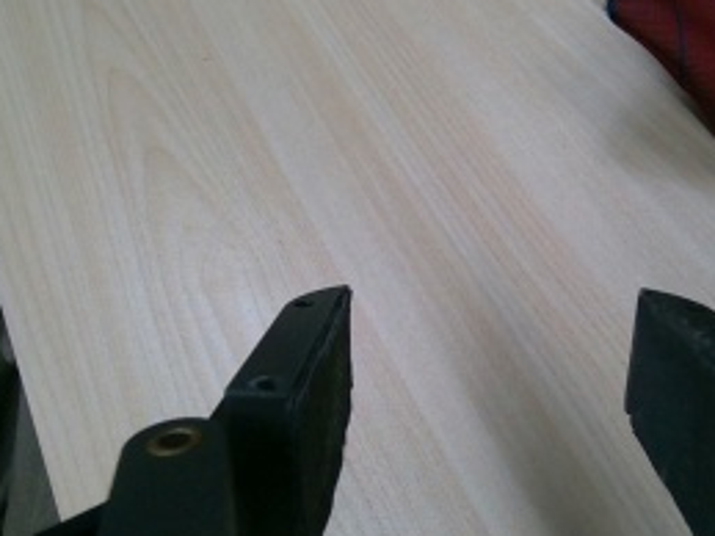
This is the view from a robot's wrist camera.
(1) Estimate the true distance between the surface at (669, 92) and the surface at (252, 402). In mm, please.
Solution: Around 151 millimeters, point to point.
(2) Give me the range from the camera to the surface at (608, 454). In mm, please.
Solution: About 137 millimeters from the camera.
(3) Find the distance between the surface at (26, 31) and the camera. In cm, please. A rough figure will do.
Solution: I'd say 26 centimeters.
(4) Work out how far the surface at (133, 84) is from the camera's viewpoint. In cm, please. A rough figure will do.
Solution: 23 centimeters, roughly.
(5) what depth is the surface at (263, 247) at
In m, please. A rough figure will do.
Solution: Close to 0.19 meters.
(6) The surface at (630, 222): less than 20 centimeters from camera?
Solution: Yes
